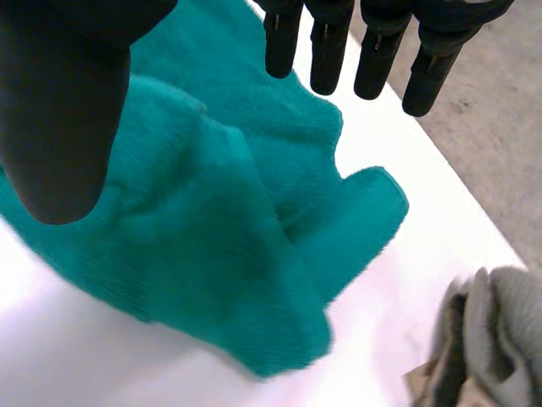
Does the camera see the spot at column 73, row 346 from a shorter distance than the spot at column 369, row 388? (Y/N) Y
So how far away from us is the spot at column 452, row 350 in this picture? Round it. 11in
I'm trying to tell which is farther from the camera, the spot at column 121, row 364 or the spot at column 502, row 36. The spot at column 502, row 36
